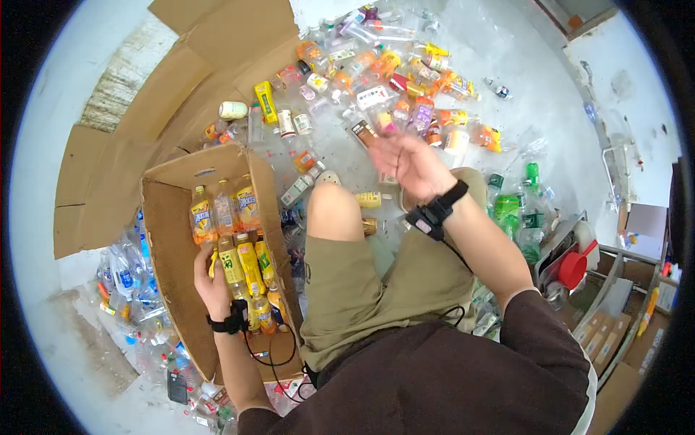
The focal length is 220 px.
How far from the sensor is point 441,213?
0.30 metres

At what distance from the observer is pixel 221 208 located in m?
0.63

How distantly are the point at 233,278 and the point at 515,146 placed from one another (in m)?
1.30

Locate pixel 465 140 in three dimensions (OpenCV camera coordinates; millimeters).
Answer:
(440, -273, 729)

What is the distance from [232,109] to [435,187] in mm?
767

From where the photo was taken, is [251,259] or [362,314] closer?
[362,314]

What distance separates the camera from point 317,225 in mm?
378

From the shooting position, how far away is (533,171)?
780 millimetres

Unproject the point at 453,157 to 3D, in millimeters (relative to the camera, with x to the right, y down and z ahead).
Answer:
(393, -205, 751)

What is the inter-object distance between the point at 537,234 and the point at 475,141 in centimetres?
53.6

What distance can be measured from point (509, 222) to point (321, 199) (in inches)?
30.69

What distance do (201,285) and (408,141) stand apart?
0.43m

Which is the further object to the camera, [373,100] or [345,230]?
[373,100]

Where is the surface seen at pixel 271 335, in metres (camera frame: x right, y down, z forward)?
(-0.278, 0.441, 0.673)

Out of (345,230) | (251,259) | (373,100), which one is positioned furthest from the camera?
(373,100)

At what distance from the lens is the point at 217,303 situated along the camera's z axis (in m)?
0.33

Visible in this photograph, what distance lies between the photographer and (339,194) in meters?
0.39

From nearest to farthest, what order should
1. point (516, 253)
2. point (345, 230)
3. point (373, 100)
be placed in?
1. point (516, 253)
2. point (345, 230)
3. point (373, 100)

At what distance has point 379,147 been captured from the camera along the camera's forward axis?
0.35 m

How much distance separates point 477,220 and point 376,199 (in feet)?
1.65

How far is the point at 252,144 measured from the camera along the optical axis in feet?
2.54

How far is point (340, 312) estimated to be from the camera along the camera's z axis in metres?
0.38
